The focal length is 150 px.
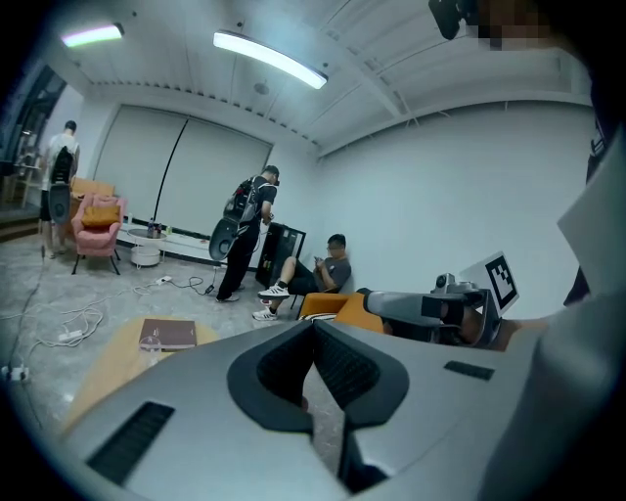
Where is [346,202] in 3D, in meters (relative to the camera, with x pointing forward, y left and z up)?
(2.197, -0.541, 0.689)

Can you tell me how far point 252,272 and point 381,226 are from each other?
2515 millimetres

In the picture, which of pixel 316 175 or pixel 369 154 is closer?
pixel 369 154

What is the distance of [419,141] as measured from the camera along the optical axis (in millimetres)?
1290

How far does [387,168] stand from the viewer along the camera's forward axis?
1.649 meters

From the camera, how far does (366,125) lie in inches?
74.78

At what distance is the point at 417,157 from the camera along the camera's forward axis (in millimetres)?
1311

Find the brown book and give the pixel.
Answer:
(166,336)

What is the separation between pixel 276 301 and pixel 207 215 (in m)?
2.243

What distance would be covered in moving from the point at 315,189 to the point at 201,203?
2.351m

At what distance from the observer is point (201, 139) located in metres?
2.096

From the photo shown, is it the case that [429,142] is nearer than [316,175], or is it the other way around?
[429,142]

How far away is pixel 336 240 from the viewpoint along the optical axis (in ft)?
5.746

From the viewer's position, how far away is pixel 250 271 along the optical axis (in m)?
2.894

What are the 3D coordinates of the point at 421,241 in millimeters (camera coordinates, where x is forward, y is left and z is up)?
(1194, -1016, 51)

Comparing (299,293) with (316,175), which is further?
(316,175)

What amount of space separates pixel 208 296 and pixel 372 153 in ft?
9.806

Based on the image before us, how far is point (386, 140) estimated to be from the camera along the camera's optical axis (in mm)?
1698
